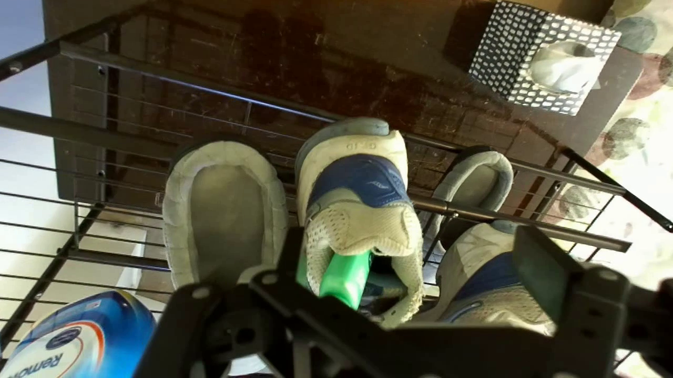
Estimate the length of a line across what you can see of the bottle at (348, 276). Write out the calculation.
True size ≈ 2.8 cm
Edges: (326, 269), (366, 282)
Apparent size = sqrt((366 - 326)^2 + (282 - 269)^2) = 42 px
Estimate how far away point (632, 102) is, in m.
1.14
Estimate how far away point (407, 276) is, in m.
0.28
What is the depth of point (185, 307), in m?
0.10
